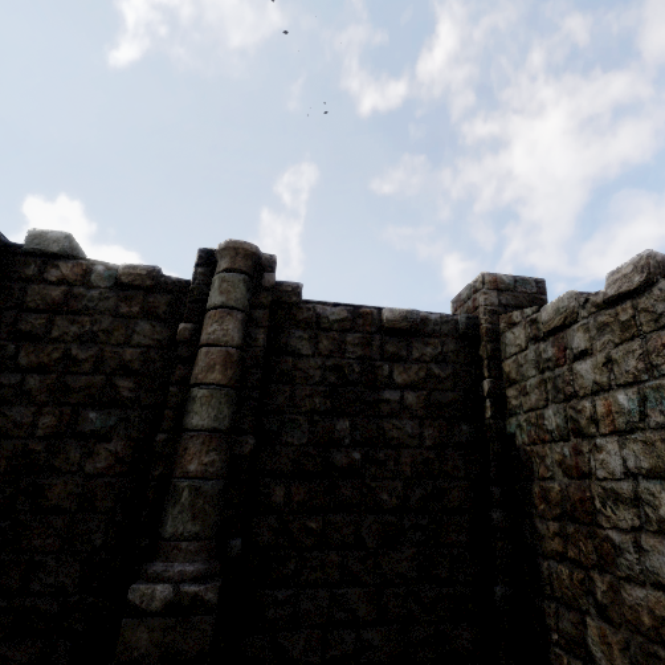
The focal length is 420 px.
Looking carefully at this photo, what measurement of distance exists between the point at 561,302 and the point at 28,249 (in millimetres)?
8031

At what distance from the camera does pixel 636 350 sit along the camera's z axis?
175 inches

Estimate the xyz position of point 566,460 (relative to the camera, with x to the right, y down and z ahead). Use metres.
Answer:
(2.95, 1.61, 5.31)

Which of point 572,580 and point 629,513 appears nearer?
point 629,513

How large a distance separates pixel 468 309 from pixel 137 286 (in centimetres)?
585

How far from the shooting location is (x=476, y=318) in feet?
24.8

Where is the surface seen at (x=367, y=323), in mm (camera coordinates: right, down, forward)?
(613, -149, 7340)

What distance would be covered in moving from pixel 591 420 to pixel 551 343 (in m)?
1.26

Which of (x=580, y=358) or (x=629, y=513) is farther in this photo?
(x=580, y=358)

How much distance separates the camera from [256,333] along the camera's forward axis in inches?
264

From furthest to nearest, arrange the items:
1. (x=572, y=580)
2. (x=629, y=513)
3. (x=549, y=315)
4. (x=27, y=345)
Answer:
(x=27, y=345) > (x=549, y=315) > (x=572, y=580) > (x=629, y=513)

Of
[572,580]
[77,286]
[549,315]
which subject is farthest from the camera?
[77,286]

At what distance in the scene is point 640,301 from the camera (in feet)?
14.7

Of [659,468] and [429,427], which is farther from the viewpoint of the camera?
[429,427]

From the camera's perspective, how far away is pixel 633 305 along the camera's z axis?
4.55 metres

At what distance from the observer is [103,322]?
6.66m

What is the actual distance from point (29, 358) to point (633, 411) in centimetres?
786

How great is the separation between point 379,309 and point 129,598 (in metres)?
5.33

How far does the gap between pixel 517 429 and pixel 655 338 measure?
8.72 ft

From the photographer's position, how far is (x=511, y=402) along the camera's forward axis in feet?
21.9

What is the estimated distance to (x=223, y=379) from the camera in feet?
19.9

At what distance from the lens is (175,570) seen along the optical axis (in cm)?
506

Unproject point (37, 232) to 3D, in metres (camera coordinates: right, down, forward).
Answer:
(-4.74, -1.61, 6.88)
